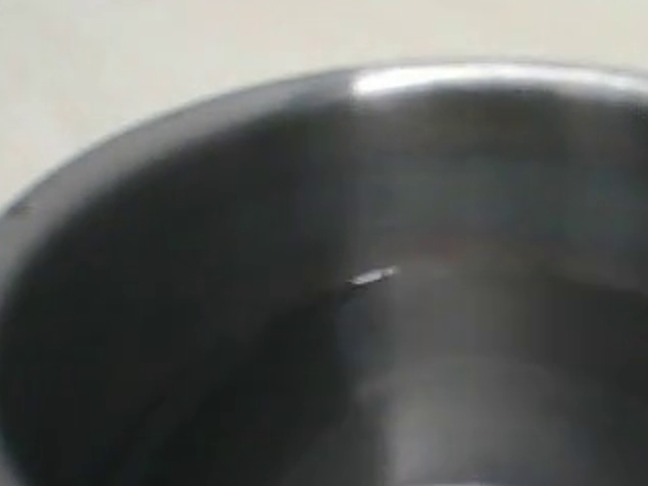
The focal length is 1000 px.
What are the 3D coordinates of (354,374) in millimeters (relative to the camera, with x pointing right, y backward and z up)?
(4, -133, -17)

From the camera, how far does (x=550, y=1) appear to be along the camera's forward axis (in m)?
0.316

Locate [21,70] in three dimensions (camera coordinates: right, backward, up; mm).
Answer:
(-85, -299, 49)

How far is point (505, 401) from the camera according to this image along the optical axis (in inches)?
5.25

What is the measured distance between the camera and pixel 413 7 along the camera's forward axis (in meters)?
0.317

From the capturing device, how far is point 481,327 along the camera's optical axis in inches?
5.20

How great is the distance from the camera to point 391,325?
0.133 metres

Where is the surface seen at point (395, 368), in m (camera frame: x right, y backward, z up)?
(0.010, -0.134, -0.017)

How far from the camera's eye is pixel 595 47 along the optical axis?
288 mm

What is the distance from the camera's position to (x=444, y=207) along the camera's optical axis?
127 mm

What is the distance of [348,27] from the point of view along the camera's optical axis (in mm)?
309

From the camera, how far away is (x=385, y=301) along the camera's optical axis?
0.432ft
